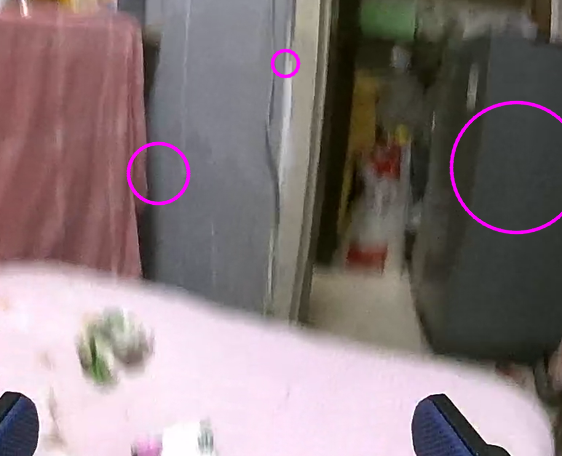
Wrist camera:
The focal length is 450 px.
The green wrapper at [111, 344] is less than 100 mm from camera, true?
No

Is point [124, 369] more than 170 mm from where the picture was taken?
Yes

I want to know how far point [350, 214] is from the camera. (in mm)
1621

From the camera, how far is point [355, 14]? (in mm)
1419

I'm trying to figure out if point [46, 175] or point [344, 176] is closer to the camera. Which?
point [46, 175]

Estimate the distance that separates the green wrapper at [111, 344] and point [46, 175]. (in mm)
284

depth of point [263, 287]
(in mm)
754

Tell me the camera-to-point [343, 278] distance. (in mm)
1582

